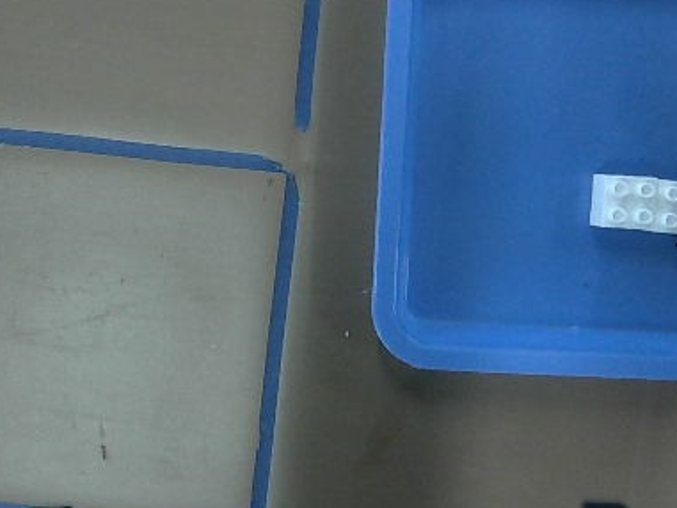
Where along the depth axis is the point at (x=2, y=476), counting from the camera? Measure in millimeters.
523 millimeters.
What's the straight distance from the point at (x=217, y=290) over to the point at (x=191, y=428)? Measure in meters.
0.091 meters.
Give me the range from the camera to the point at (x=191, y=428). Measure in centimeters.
53.0 centimeters.
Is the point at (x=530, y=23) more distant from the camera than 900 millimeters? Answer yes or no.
No.
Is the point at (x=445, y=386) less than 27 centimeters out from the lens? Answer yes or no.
No.
